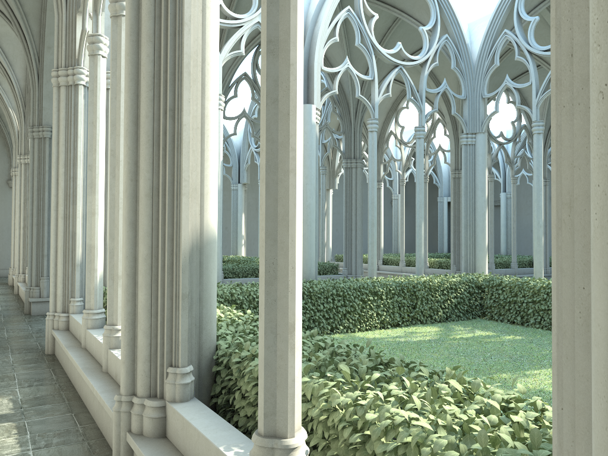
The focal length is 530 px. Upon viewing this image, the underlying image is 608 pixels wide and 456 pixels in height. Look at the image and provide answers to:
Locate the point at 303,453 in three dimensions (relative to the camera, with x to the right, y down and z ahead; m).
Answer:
(0.00, 0.97, 2.26)

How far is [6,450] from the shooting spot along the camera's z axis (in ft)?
13.3

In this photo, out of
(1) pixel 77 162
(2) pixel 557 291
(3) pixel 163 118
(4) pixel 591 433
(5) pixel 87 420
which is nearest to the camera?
(4) pixel 591 433

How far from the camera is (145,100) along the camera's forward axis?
11.7 feet

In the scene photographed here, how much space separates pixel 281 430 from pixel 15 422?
3.59 metres

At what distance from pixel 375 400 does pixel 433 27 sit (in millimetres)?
10756

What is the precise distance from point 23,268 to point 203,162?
1388 cm

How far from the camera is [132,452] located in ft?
11.5

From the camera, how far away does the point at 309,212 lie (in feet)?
30.8

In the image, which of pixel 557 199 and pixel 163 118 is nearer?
pixel 557 199

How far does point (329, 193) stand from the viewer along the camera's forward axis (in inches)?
1000

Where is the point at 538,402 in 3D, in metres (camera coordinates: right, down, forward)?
(1.04, 0.77, 2.33)

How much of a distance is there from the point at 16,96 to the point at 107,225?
33.8 ft

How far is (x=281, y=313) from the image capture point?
7.38ft

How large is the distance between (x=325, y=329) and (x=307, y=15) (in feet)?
19.7

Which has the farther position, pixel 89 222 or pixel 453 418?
pixel 89 222

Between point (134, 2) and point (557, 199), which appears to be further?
point (134, 2)

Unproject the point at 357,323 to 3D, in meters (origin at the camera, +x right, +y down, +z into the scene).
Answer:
(0.92, 1.64, 9.03)

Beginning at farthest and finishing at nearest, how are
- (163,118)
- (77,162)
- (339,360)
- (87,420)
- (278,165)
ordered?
(77,162) > (87,420) > (163,118) > (339,360) > (278,165)

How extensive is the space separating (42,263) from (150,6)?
9.32 m

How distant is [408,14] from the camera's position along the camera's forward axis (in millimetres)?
12496

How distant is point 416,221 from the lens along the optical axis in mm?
11177

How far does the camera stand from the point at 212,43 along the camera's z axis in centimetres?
381
